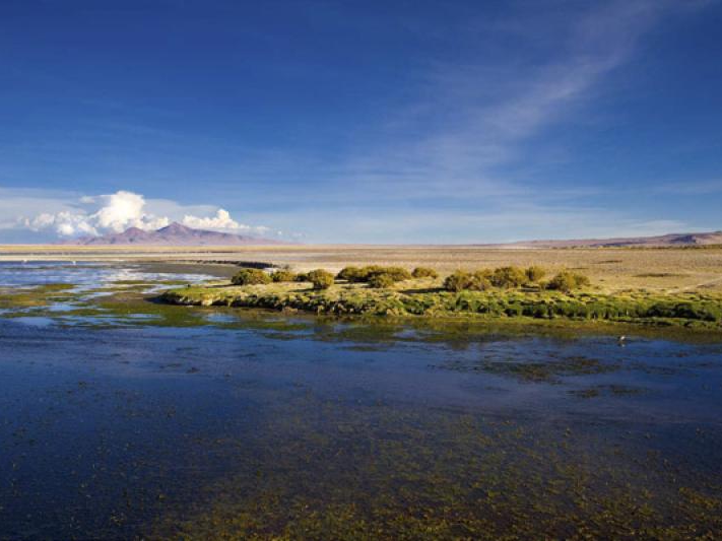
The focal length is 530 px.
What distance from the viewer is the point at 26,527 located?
7478 mm

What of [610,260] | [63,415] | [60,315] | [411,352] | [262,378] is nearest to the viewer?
[63,415]

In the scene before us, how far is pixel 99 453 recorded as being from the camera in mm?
10007

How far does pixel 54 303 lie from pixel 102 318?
7893 mm

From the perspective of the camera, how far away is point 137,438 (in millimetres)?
10692

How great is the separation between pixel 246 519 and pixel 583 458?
6.14 m

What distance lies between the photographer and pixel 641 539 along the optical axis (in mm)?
7235

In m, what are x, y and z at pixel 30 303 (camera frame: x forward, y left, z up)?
(31.96, 20.09, -2.05)

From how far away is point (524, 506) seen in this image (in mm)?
8109

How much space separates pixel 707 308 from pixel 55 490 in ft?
84.7

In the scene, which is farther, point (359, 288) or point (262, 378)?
point (359, 288)

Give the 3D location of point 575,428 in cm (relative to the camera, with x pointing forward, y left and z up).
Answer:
(1125, -453, -335)

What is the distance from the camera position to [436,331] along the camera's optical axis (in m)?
22.9

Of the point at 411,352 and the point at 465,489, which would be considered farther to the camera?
the point at 411,352

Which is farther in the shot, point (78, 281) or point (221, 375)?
point (78, 281)

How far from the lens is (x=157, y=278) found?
5290cm

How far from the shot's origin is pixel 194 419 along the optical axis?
466 inches

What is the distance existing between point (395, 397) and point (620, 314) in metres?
16.0

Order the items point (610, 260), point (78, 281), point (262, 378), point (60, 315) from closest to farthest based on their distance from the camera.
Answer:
point (262, 378) < point (60, 315) < point (78, 281) < point (610, 260)

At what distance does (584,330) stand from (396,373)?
10776mm

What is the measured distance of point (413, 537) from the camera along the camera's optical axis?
729cm

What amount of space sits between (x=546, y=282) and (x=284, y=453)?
99.5 feet

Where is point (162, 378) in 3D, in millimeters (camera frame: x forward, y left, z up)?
(15333, 5766, -3137)
